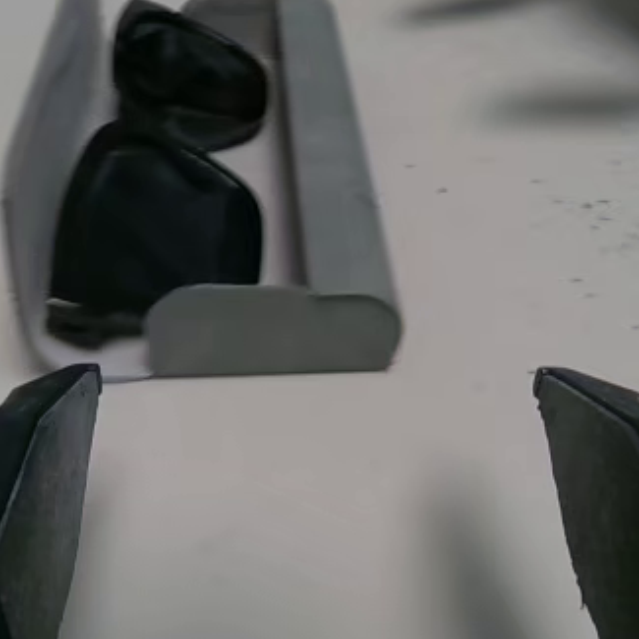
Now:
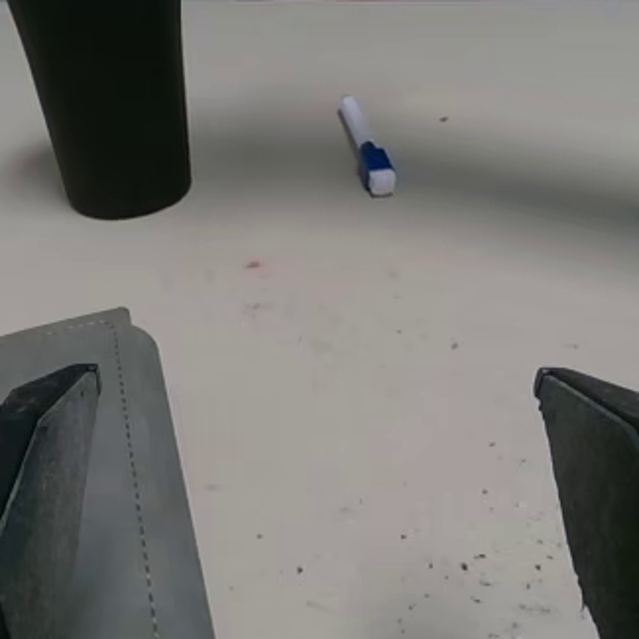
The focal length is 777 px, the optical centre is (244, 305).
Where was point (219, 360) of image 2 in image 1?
[383, 48]
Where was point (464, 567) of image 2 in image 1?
[586, 207]
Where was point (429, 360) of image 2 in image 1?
[579, 69]
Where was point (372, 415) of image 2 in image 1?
[520, 101]
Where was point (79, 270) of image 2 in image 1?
out of view
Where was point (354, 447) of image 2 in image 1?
[500, 120]
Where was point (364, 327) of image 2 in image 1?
[521, 38]
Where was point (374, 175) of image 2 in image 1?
out of view
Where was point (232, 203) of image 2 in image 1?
out of view
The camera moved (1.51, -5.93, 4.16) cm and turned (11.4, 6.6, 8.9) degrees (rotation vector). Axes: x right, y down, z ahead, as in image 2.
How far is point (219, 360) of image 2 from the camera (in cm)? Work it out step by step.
Same point in image 1: (383, 48)
Lens distortion: small
Without the rotation = (383, 48) rotated by (-11.4, -6.6, -8.9) degrees = (261, 202)
Shift in y = 202 - 360 = -158 px
Pixels from centre = 202 - 305 = -103 px
Depth = (focal length * move down - pixels from centre * move ahead) / shift = (777 * (-5.93) - (-103) * 4.16) / (-158) = (-4607.61 - (-428.48)) / (-158) = -4179.13 / (-158) = 26.5 cm
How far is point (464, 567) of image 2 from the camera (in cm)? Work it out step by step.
Same point in image 1: (586, 207)
Lens distortion: small
Without the rotation = (586, 207) rotated by (-11.4, -6.6, -8.9) degrees = (475, 320)
Shift in y = 320 - 567 = -247 px
Pixels from centre = 320 - 305 = 15 px
Depth = (focal length * move down - pixels from centre * move ahead) / shift = (777 * (-5.93) - 15 * 4.16) / (-247) = (-4607.61 - 62.4) / (-247) = -4670.01 / (-247) = 18.9 cm
